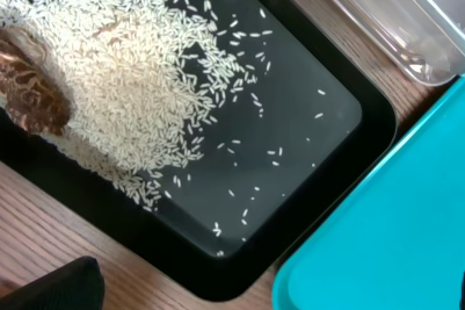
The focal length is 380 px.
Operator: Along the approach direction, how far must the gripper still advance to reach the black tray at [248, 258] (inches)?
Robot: About 6 inches
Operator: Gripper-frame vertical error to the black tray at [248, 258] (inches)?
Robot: Down by 5 inches
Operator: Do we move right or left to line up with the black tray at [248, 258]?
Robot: Left
